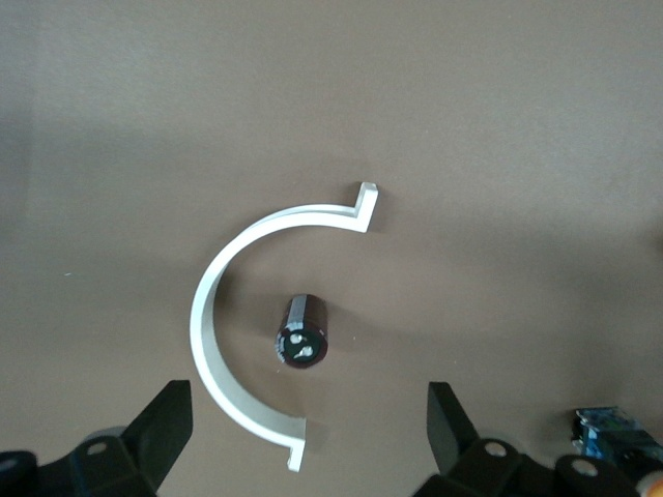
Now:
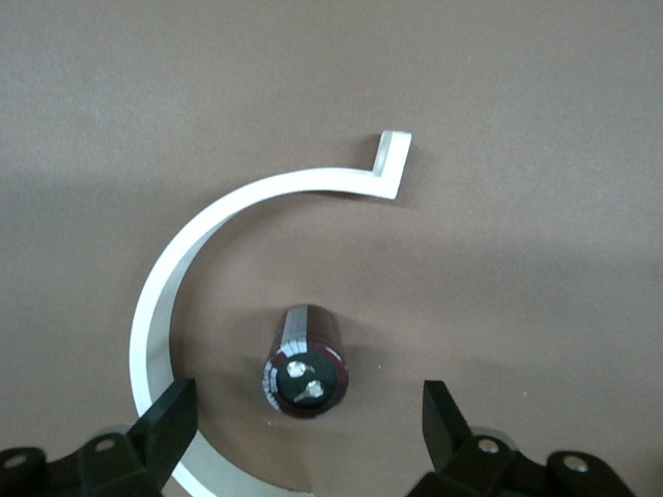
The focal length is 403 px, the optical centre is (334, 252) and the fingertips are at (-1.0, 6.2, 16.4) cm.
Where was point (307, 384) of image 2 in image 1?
[302, 347]
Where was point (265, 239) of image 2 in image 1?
[279, 250]
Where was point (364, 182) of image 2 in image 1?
[345, 221]
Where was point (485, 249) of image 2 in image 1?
[433, 262]
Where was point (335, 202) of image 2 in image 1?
[327, 229]
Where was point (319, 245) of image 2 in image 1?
[316, 256]
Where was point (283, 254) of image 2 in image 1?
[291, 260]
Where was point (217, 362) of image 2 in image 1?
[244, 328]
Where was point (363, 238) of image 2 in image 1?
[346, 252]
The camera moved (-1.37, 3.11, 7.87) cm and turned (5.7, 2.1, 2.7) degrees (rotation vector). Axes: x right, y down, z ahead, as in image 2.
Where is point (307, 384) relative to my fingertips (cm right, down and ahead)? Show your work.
Same point in image 1: (302, 347)
Lens distortion: small, but the point shifts too little to triangulate reliably
Depth by eye ≈ 13.5 cm
Right of the camera = (x - centre x) × depth / focal length = (307 - 334) × 13.5 / 403 = -0.9 cm
Down from the camera = (y - centre y) × depth / focal length = (384 - 252) × 13.5 / 403 = 4.4 cm
Offset = (right, down, depth) - fingertips = (-0.9, 4.4, 13.5) - (-1.0, 6.2, 16.4) = (0.1, -1.8, -2.9) cm
Would the fingertips close on that exact spot? no
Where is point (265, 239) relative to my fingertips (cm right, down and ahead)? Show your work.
Same point in image 1: (279, 250)
Lens distortion: small
With the camera's turn undone = (279, 250) rotated by (-5.7, -2.1, -2.7) degrees = (264, 293)
Parallax in y = 293 - 239 = 54 px
Pixels from centre = 293 - 252 = 41 px
Depth = (focal length × move down - pixels from centre × move ahead) / parallax = (403 × 3.11 - 41 × 7.87) / 54 = (1253.33 - 322.67) / 54 = 930.66 / 54 = 17.2 cm
Right of the camera = (x - centre x) × depth / focal length = (265 - 334) × 17.2 / 403 = -2.9 cm
Down from the camera = (y - centre y) × depth / focal length = (239 - 252) × 17.2 / 403 = -0.6 cm
Offset = (right, down, depth) - fingertips = (-2.9, -0.6, 17.2) - (-1.0, 6.2, 16.4) = (-1.9, -6.8, 0.8) cm
Would the fingertips close on that exact spot? no
